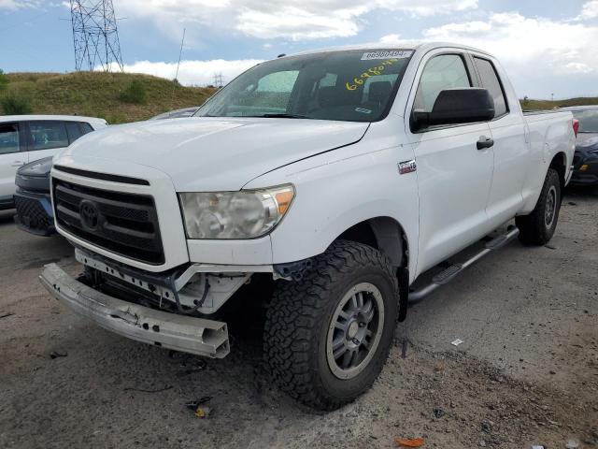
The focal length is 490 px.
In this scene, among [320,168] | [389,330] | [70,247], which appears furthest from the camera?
[70,247]

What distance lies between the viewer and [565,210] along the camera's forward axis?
299 inches

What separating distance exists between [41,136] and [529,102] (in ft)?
117

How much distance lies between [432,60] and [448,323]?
1.89 meters

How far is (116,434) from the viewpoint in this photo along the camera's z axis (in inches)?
97.0

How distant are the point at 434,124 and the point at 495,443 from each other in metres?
1.75

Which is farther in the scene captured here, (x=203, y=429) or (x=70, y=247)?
(x=70, y=247)

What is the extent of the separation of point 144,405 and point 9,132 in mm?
6801

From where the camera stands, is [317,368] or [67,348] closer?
[317,368]

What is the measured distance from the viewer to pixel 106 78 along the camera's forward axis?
53.0 m

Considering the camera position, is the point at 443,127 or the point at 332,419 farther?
the point at 443,127

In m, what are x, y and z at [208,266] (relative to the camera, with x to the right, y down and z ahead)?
(-0.40, 0.18, 2.18)

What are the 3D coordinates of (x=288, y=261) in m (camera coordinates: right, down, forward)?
(-0.05, 0.16, 2.15)

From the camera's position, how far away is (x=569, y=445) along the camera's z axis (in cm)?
234

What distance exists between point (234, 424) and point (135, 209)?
1.20 metres

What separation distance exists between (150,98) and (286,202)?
5207 cm

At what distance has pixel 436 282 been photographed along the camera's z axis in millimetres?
3297

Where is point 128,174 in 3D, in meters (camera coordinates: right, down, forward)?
(-0.78, -0.23, 2.26)

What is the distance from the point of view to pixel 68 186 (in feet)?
9.05

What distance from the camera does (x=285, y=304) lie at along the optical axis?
231 centimetres

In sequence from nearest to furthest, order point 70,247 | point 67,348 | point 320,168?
point 320,168
point 67,348
point 70,247

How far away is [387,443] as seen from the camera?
237cm

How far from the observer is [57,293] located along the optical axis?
2834 millimetres
